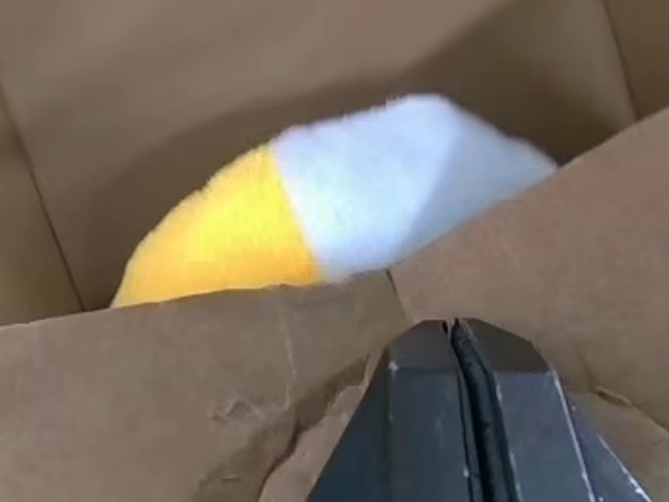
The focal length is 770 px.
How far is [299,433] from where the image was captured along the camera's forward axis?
102 millimetres

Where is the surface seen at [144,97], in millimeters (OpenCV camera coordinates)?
(-46, -37, 194)

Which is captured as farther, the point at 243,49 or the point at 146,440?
the point at 243,49

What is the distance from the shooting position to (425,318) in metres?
0.108

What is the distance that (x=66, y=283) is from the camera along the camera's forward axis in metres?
0.187

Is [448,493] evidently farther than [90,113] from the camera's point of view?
No

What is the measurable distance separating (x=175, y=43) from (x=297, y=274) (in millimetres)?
96

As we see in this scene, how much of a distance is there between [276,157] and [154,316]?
4.8cm

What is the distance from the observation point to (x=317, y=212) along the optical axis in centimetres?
13.1

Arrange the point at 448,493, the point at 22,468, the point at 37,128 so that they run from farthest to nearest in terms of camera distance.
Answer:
1. the point at 37,128
2. the point at 22,468
3. the point at 448,493

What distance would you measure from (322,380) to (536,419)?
0.039 m

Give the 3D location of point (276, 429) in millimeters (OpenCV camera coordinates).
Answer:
(-8, 24, 102)

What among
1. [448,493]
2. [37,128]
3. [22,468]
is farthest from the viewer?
[37,128]

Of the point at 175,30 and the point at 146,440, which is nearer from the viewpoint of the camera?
the point at 146,440

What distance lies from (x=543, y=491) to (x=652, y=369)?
0.043 meters

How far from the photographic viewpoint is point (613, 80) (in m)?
0.201

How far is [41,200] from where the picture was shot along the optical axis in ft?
0.622

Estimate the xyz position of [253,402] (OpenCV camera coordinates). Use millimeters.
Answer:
(-11, 20, 102)

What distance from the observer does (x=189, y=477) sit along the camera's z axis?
0.098 meters

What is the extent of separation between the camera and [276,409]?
103mm

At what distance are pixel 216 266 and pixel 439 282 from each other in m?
0.038

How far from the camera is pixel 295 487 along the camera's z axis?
0.095 metres

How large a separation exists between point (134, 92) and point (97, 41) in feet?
0.047
